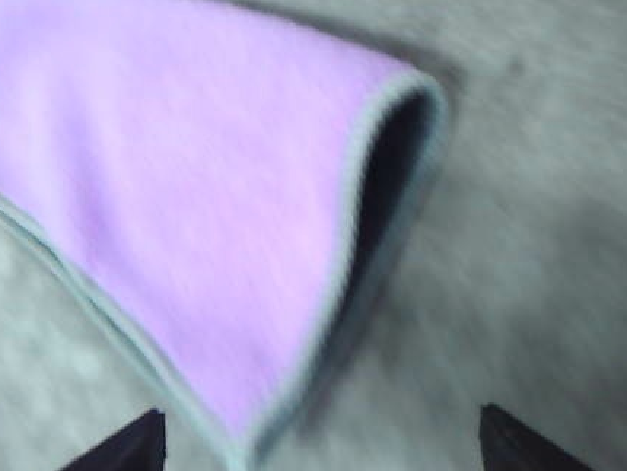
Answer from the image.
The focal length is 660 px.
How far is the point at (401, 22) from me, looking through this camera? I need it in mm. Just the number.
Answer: 172
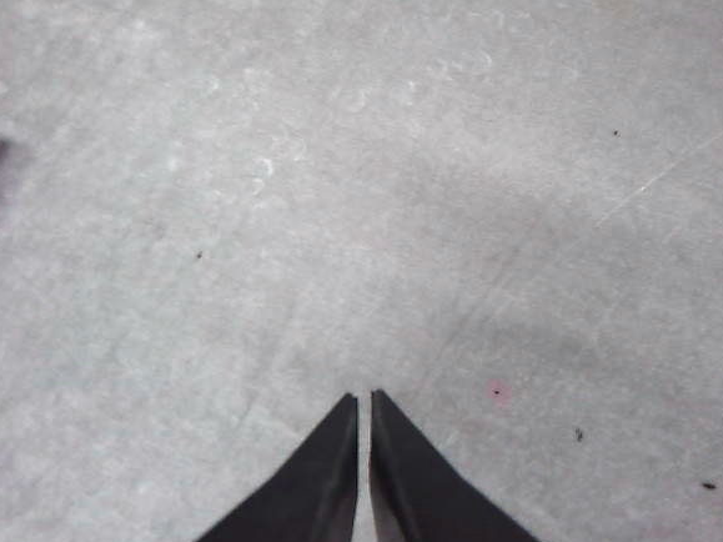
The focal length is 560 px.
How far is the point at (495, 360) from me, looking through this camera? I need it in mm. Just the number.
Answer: 253
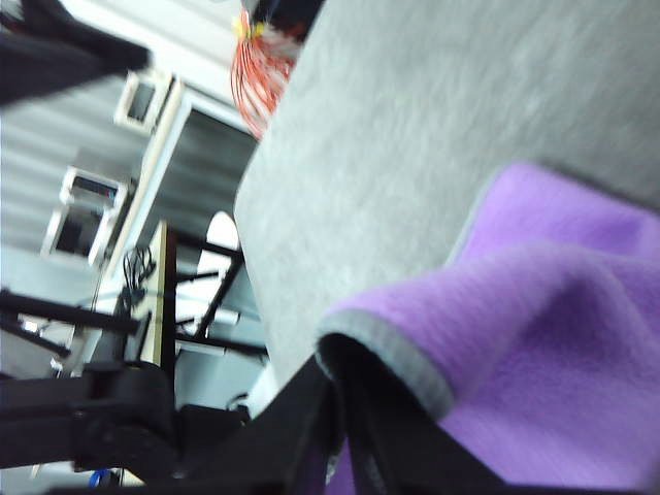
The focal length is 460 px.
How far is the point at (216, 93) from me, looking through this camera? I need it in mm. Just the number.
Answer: 2009
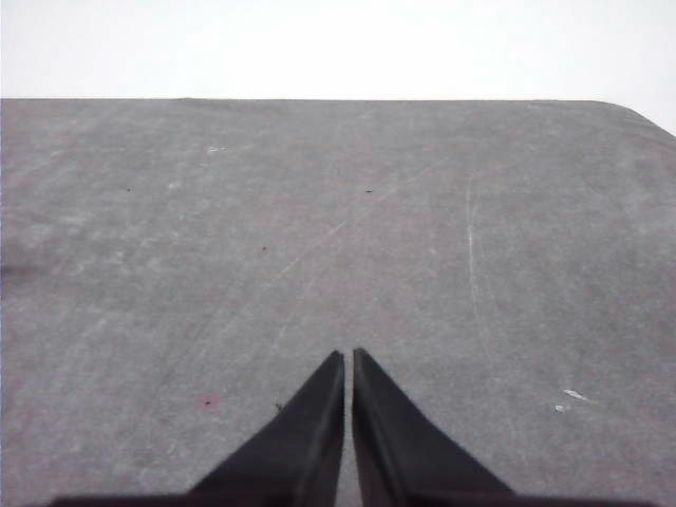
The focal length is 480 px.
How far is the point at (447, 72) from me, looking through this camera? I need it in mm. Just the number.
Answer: 667
